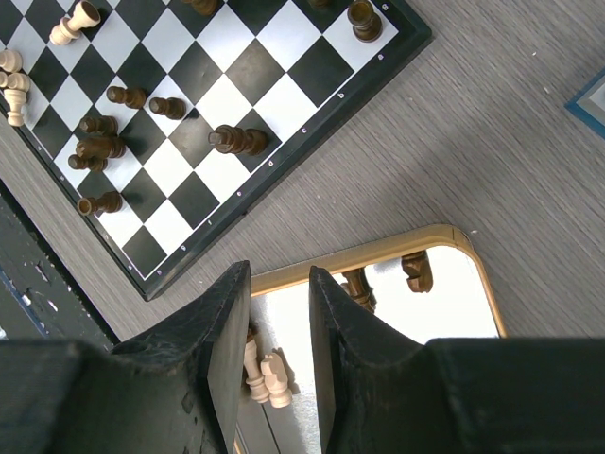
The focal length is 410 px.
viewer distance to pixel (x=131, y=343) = 8 cm
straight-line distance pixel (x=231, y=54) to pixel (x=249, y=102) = 3 cm
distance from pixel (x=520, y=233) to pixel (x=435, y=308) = 7 cm
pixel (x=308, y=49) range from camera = 26 cm
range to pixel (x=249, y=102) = 27 cm
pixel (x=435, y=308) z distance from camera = 28 cm
